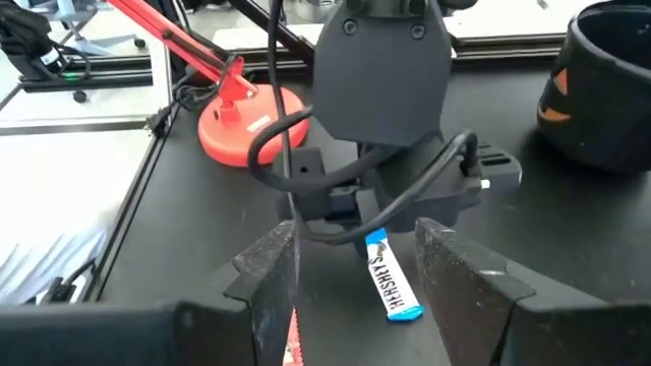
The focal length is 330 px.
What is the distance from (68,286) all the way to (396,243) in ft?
1.024

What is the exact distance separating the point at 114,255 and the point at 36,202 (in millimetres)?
151

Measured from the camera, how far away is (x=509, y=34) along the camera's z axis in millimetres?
574

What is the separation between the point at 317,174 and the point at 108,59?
0.543 meters

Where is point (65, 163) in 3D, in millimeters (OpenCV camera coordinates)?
(-351, -24, 444)

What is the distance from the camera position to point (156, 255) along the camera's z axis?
13.62 inches

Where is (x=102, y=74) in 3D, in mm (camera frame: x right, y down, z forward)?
(-381, -183, 562)

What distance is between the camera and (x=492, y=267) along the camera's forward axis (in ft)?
0.236

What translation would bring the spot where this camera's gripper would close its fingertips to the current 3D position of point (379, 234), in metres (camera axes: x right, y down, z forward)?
(0.046, 0.035, 0.227)

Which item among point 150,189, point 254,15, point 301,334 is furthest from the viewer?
point 254,15

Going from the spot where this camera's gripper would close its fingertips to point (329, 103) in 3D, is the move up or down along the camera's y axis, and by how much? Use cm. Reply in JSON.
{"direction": "up", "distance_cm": 5.4}

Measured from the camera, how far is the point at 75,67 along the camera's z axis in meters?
0.570

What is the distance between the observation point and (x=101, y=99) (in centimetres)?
53.6

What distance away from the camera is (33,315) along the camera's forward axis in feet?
0.110

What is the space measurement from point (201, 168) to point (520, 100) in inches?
18.12

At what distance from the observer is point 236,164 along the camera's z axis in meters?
0.418

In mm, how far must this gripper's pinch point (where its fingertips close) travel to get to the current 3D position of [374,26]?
86

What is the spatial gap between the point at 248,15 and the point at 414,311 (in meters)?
0.441

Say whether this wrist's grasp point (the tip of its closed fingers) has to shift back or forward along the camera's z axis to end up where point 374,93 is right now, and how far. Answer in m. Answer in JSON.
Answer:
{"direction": "forward", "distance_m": 0.036}

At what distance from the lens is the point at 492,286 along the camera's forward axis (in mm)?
66

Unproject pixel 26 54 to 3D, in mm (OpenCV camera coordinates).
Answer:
(-463, -198, 511)

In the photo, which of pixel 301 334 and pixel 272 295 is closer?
pixel 272 295

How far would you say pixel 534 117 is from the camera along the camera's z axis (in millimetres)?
455

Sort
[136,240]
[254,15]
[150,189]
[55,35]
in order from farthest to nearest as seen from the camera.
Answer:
[55,35]
[254,15]
[150,189]
[136,240]

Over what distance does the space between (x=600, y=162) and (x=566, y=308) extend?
0.409 m

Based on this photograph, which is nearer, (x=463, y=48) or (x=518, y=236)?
(x=518, y=236)

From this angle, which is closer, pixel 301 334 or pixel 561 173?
pixel 301 334
